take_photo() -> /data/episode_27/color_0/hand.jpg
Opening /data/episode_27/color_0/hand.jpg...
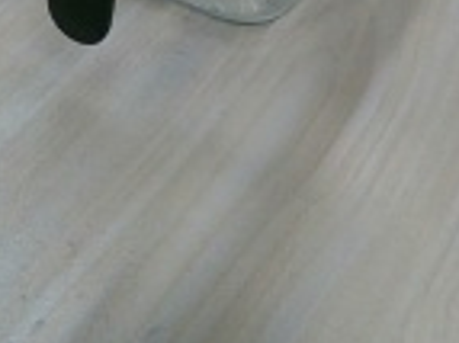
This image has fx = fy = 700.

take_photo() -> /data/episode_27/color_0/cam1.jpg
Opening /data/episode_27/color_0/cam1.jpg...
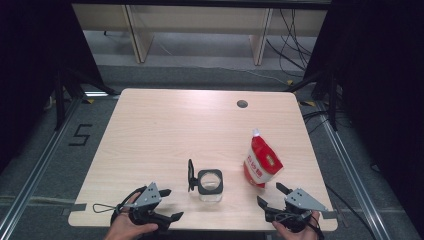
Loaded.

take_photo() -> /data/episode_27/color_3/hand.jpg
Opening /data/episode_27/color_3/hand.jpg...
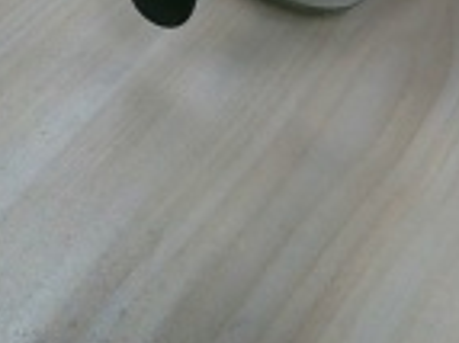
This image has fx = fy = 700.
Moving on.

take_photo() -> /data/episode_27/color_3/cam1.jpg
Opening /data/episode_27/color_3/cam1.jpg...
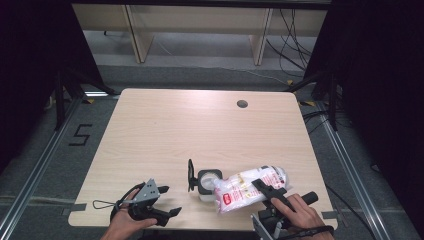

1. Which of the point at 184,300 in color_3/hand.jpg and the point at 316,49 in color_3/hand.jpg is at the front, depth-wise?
the point at 184,300 in color_3/hand.jpg
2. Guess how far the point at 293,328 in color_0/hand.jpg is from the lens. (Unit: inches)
~5.8 inches
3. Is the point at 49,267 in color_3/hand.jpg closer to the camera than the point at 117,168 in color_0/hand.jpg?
yes
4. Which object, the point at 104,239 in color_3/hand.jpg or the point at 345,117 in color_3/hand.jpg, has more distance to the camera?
the point at 345,117 in color_3/hand.jpg
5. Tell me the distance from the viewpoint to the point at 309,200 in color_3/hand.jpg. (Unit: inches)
~6.1 inches
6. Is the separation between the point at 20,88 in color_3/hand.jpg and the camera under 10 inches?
yes
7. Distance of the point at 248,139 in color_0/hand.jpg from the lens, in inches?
~6.6 inches
